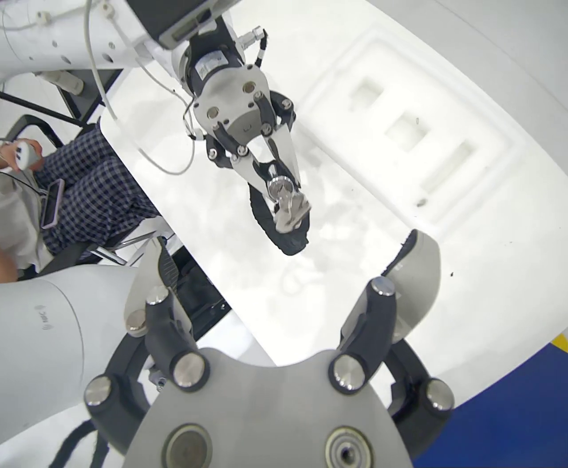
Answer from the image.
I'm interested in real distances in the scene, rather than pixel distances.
As the crow flies, pixel (234, 82) to pixel (217, 9) is 66 mm.
Measured from the camera, the farther of pixel (217, 9) and pixel (136, 298) is pixel (217, 9).
Pixel (234, 82) sits 191 mm from the camera.
